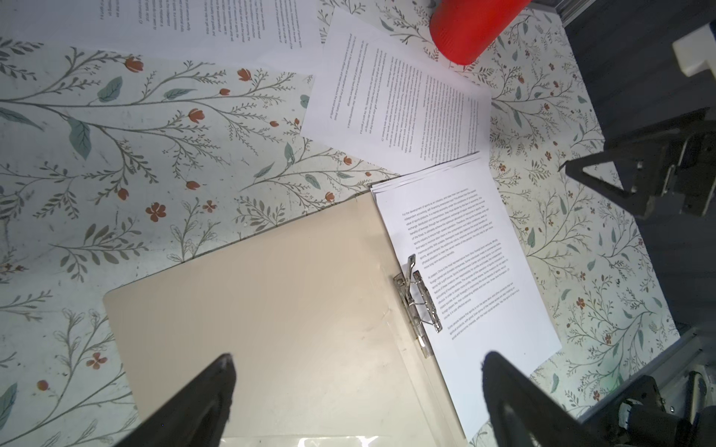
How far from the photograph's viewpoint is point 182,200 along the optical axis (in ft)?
0.827

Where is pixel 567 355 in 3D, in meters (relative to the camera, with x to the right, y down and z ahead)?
(0.322, 0.191, 0.387)

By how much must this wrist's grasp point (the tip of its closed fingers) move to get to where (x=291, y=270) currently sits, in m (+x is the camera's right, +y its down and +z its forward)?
(-0.072, -0.003, 0.179)

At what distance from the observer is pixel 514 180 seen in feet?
1.399

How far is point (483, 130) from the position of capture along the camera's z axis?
42.3 centimetres

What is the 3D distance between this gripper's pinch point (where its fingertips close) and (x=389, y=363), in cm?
22.2

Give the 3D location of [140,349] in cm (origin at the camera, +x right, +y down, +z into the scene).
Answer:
(-19.0, 10.2, 21.8)

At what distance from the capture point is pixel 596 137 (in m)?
0.540

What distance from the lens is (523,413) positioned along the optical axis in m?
0.072

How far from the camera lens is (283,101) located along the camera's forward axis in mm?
310

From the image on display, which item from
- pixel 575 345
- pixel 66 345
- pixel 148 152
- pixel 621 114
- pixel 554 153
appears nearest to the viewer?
pixel 66 345

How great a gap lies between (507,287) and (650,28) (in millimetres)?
617

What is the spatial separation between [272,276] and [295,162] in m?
0.127

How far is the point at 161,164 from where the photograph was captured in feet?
0.827

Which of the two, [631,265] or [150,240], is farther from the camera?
[631,265]

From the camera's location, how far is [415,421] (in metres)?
0.287

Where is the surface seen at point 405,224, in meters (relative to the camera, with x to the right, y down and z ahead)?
(0.062, 0.001, 0.331)

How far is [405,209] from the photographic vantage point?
33.6cm

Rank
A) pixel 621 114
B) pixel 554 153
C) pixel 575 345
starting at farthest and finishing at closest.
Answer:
pixel 621 114 → pixel 554 153 → pixel 575 345

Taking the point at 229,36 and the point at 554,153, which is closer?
the point at 229,36

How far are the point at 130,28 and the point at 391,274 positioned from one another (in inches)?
15.09

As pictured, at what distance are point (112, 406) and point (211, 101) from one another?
0.281 meters

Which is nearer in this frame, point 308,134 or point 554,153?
point 308,134

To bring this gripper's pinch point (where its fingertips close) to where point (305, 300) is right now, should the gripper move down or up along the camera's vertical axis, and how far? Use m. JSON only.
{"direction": "down", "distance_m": 0.027}

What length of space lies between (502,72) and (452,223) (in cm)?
32.1

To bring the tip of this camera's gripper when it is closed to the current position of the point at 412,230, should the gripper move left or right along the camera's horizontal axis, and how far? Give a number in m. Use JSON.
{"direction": "right", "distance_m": 0.072}

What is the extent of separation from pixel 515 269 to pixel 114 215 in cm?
49.2
